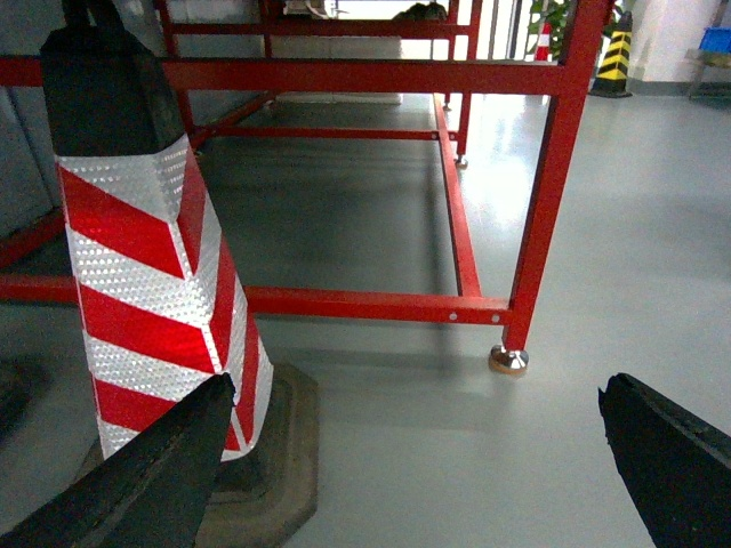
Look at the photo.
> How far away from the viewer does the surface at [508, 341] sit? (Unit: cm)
90.6
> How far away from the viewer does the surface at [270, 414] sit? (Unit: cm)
74.2
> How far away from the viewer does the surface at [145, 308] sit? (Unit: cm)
51.8
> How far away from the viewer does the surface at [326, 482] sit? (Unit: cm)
70.9
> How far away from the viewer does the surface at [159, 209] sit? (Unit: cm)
47.7
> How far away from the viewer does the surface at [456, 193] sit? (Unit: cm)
138.3
